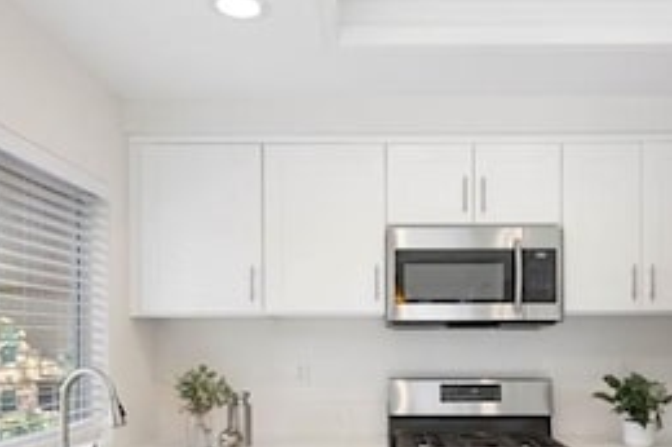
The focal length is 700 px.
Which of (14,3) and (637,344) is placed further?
(637,344)

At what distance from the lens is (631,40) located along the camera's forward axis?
2.59 meters

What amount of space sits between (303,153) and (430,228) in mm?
643

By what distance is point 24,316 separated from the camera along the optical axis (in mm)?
2426

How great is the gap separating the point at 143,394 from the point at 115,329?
1.36ft

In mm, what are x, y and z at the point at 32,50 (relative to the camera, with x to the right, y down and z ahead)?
(-951, -522, 2454)

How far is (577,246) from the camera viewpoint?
297 centimetres

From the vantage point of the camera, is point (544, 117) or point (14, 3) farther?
point (544, 117)

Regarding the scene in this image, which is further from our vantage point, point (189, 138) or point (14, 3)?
point (189, 138)

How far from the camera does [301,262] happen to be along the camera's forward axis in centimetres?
307

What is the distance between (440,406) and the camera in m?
3.13

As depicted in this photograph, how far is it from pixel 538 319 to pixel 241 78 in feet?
5.13

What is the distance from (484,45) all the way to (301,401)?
1.76m

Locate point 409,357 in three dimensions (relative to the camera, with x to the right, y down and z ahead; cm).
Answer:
(35, 65, 324)

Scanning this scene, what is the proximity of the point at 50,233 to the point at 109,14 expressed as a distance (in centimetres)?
80

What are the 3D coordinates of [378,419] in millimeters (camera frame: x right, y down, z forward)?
(206, 937, 3211)

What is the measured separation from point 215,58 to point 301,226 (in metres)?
0.75

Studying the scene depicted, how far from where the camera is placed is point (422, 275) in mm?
2944

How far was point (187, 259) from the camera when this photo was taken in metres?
3.14

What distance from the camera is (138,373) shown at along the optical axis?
3.16 metres

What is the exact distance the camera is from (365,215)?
308 centimetres
